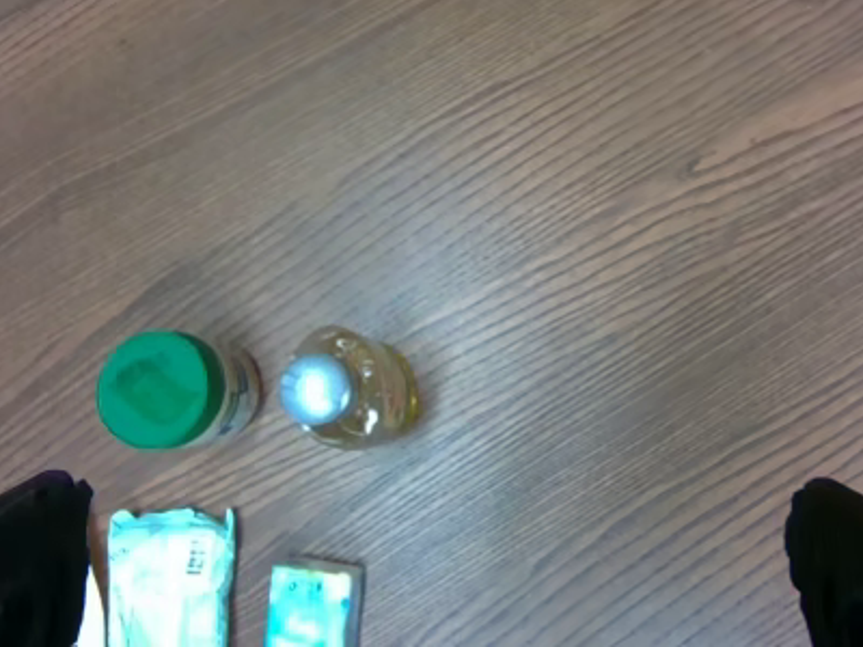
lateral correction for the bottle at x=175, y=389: left
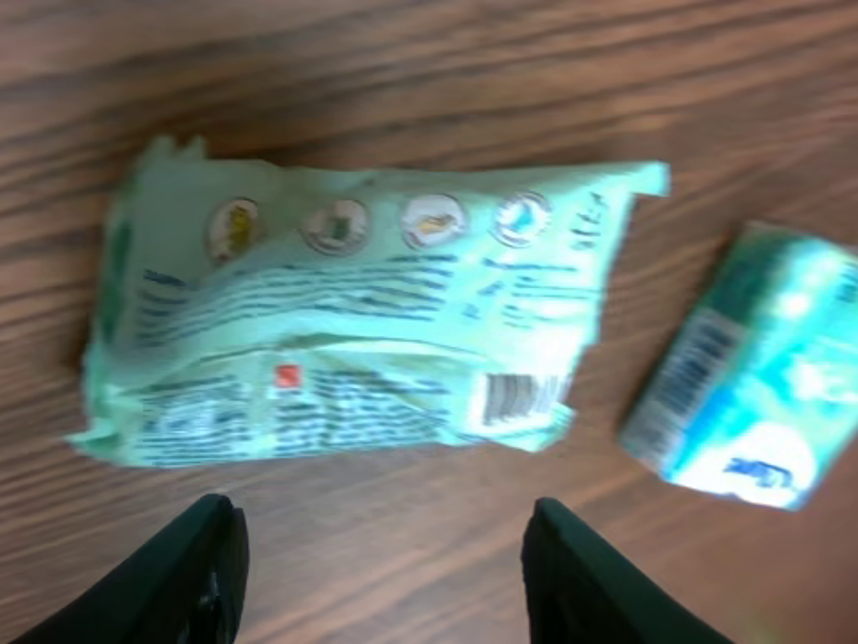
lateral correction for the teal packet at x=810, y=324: right
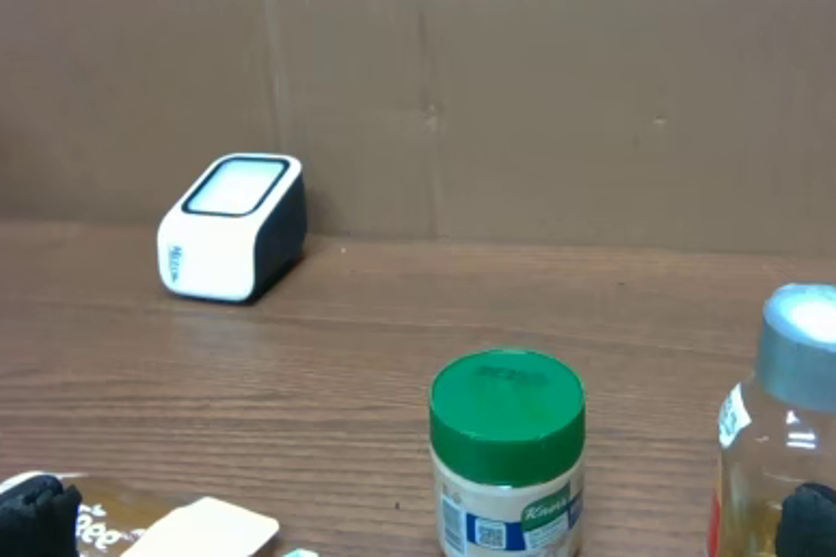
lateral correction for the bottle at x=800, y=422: right
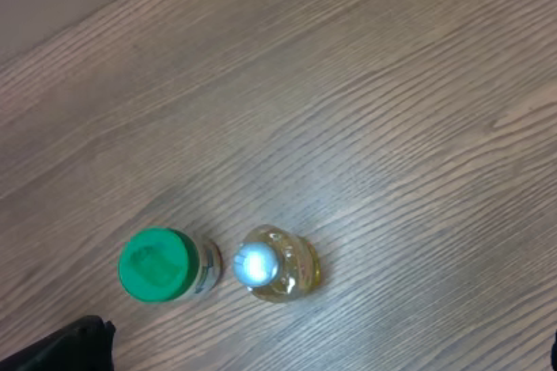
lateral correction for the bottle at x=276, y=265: left
